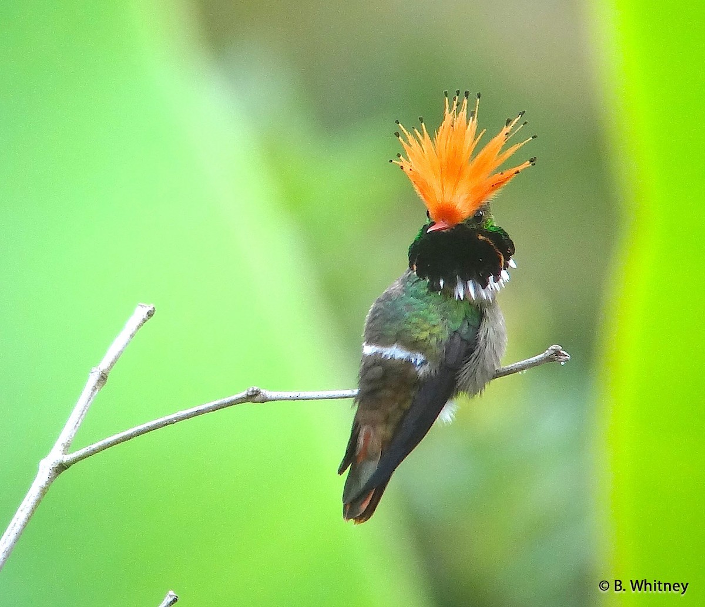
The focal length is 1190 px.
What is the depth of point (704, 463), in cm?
22.7
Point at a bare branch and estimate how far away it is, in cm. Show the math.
Location: (268, 398)
Edges: (63, 458), (564, 353)
Size in pixels = √((564 - 63)² + (458 - 353)²) = 512 px
Actual size ≈ 8.2 cm
Distance = focal length · actual size / size in pixels = 1190 · 8.2 / 512 = 19.1 cm
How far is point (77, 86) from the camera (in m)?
0.26
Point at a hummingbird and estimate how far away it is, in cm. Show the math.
Location: (433, 302)
Edges: (366, 519), (479, 94)
Size in pixels = √((479 - 366)² + (519 - 94)²) = 440 px
Actual size ≈ 7.7 cm
Distance = focal length · actual size / size in pixels = 1190 · 7.7 / 440 = 20.8 cm
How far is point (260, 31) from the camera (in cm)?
25.4
